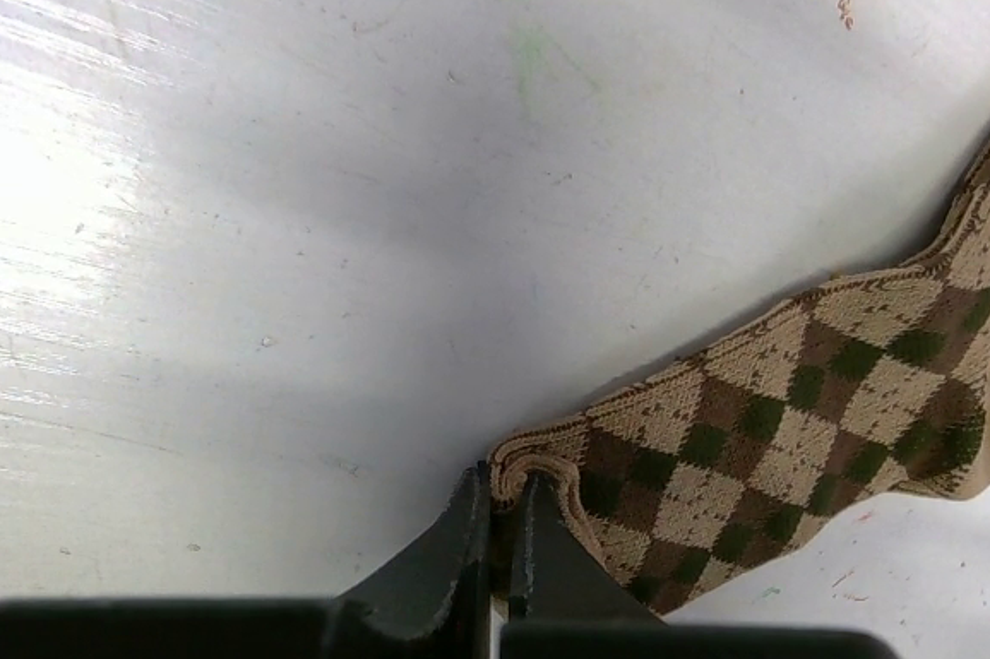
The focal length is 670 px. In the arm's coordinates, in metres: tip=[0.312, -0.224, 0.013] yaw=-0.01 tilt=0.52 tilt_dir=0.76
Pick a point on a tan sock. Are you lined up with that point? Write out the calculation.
Tan sock: pixel (903, 377)
Spot straight below the gripper: (505, 472)
Offset right in the picture: about 0.101 m
Offset up in the picture: about 0.013 m
Picture right, in the arm's axes = (cos(yaw), sin(yaw)) = (cos(-0.01), sin(-0.01)) = (1.000, -0.010)
Picture up, in the arm's axes = (-sin(yaw), cos(yaw)) = (0.010, 1.000)
Move = offset right * picture right + offset up * picture up = 0.101 * (1.000, -0.010) + 0.013 * (0.010, 1.000) = (0.101, 0.012) m
Goal = tip + move = (0.312, -0.224) + (0.101, 0.012) = (0.413, -0.212) m
Distance to move = sqrt(0.101^2 + 0.012^2) = 0.102 m
Lined up (within 0.02 m)? 0.102 >= 0.02, so no
